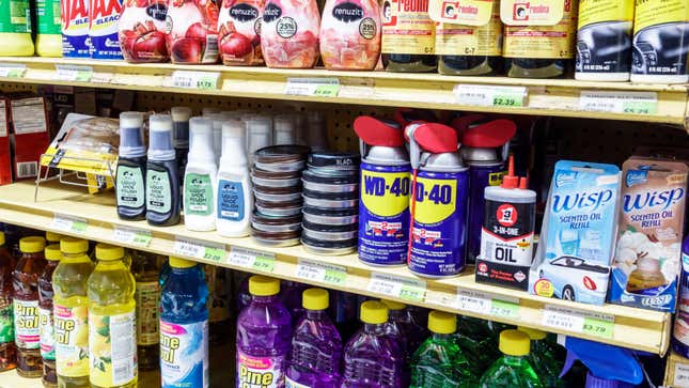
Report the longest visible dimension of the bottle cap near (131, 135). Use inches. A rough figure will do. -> 2 in
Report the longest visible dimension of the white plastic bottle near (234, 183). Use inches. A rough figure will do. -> 6 in
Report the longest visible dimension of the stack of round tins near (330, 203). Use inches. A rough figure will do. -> 5 in
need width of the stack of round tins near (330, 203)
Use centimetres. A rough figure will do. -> 7 cm
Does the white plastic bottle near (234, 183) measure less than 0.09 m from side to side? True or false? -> true
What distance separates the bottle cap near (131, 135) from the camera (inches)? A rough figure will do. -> 54 in
